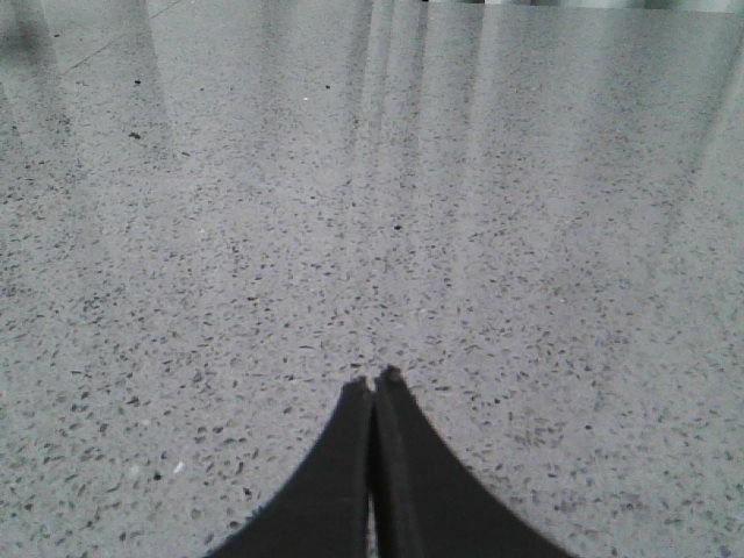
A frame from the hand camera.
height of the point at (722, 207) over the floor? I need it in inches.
0

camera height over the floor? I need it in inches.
5

